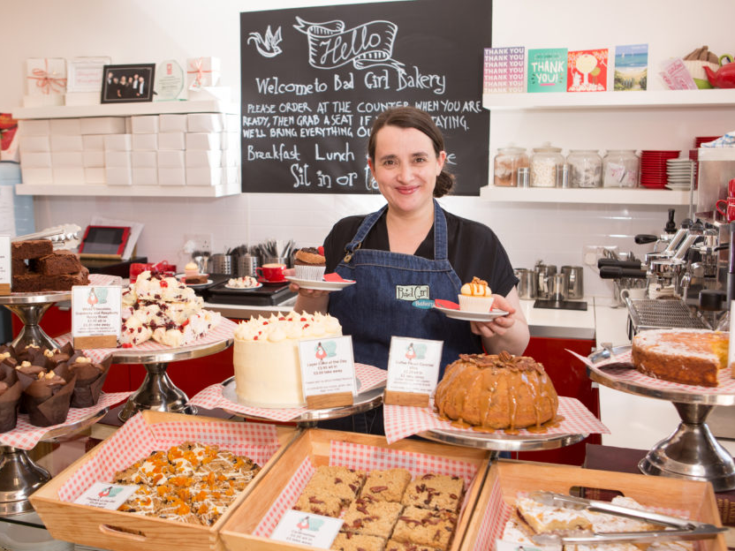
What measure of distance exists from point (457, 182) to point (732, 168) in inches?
69.8

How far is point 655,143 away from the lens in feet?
13.6

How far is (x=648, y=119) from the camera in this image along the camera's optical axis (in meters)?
4.13

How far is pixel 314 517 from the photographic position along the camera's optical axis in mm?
1455

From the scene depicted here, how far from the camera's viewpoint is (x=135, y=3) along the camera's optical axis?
15.9 feet

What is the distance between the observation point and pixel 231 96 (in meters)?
4.78

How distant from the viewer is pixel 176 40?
4.81 metres

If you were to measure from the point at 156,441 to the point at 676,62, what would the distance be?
3.34 metres

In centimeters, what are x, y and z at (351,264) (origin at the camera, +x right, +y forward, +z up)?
(-6, 248, 4)

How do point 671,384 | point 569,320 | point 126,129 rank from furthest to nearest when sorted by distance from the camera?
point 126,129, point 569,320, point 671,384

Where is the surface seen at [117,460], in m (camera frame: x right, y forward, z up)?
(-0.62, 1.72, -0.46)

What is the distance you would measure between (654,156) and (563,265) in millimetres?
871

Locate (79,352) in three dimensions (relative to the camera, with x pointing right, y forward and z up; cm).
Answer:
(-78, 188, -21)

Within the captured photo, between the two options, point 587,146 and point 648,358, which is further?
point 587,146

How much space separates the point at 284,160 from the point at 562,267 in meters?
1.99

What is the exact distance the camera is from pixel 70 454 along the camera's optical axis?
1.74 m

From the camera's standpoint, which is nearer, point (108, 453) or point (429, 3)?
point (108, 453)

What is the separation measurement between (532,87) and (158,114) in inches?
94.7

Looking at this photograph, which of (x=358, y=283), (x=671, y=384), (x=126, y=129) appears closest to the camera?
(x=671, y=384)

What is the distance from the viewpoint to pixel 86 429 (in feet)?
6.01

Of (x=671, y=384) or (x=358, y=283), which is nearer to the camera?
(x=671, y=384)

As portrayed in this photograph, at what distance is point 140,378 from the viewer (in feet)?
14.1

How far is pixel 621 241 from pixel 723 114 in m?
0.91
